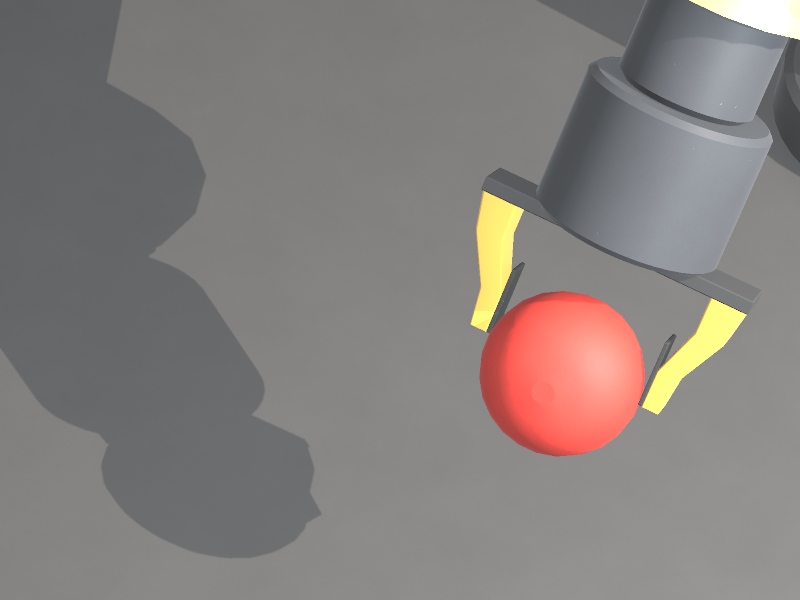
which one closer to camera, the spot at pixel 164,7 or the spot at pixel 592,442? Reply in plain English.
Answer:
The spot at pixel 592,442 is nearer.
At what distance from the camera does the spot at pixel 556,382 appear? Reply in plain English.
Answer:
Around 3.7 feet.
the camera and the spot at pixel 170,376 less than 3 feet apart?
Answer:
no
